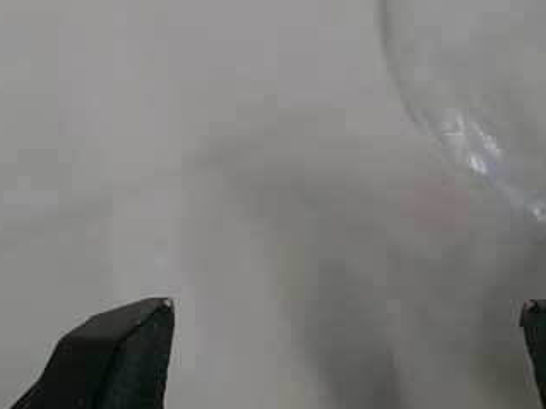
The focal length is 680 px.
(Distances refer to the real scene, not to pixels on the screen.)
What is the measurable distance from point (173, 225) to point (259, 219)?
0.070 ft

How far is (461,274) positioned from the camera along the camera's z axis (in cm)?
14.4

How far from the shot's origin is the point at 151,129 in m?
0.185

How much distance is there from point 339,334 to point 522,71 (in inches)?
3.19

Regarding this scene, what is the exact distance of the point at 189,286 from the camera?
156 mm

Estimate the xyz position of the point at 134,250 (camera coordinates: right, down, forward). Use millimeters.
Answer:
(-34, 11, 164)

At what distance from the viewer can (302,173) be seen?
0.549 feet

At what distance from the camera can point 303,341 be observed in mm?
142

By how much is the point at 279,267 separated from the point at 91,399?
0.292 ft

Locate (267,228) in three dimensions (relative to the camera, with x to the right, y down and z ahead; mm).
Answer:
(-1, 6, 161)

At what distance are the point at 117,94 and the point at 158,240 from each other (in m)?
0.052

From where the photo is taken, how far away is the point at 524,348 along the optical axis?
132mm

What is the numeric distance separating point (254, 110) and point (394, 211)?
0.049m

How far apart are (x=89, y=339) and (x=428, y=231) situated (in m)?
0.092

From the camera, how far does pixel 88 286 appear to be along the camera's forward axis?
0.527 feet

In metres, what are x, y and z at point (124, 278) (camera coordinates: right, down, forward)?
(-0.035, 0.018, 0.160)

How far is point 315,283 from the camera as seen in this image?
0.150 m

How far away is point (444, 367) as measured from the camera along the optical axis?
0.435 ft
